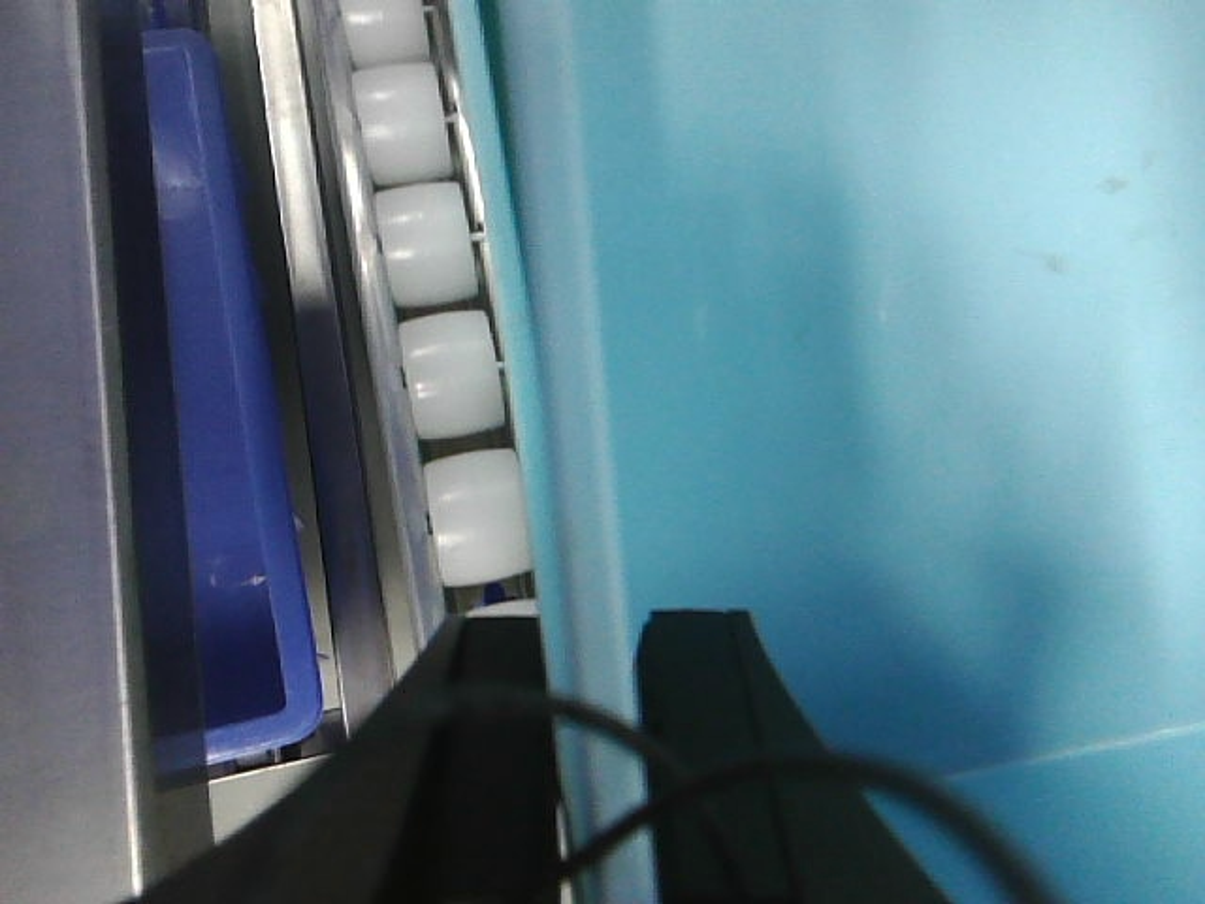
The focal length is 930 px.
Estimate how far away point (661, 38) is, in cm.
18.3
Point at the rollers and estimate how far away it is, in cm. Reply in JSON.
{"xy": [452, 375], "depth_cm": 22.8}
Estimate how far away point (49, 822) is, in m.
0.19
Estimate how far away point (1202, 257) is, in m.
0.20
